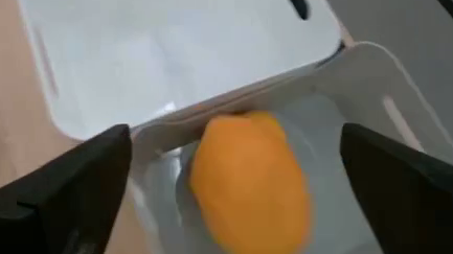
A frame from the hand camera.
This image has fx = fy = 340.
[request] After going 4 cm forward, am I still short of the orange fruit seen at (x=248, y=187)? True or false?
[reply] True.
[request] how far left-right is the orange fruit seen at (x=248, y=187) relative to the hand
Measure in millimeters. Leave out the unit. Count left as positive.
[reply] -17
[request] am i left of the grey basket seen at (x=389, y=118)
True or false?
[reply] True.
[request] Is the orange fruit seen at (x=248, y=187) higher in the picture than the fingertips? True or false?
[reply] False.
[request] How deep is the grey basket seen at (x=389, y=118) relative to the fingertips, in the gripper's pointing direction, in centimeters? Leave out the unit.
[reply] 13.6
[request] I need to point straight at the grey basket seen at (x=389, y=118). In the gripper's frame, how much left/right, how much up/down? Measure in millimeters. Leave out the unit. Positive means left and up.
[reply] -129, -60
